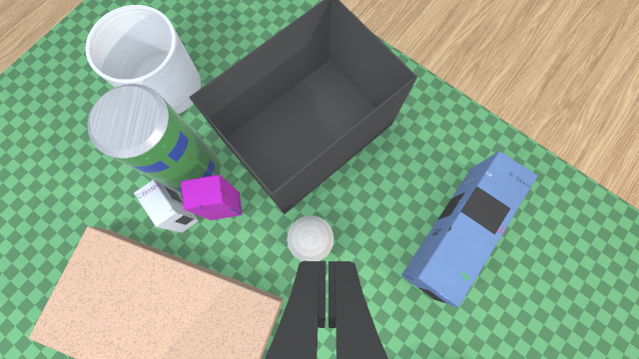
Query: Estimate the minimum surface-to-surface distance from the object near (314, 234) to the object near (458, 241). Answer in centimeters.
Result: roughly 7.1 cm
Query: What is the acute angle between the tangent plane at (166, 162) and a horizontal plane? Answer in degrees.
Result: roughly 90°
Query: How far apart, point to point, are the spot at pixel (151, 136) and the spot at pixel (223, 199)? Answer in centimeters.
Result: roughly 7.6 cm
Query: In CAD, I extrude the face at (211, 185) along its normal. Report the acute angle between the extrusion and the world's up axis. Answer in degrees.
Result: roughly 0°
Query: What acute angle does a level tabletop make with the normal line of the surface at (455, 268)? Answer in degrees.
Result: roughly 90°
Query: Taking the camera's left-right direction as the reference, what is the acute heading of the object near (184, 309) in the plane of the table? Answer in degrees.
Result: roughly 20°
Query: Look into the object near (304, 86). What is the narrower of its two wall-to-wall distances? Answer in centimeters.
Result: roughly 10.0 cm
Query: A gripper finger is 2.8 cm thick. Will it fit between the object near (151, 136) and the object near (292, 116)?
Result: no
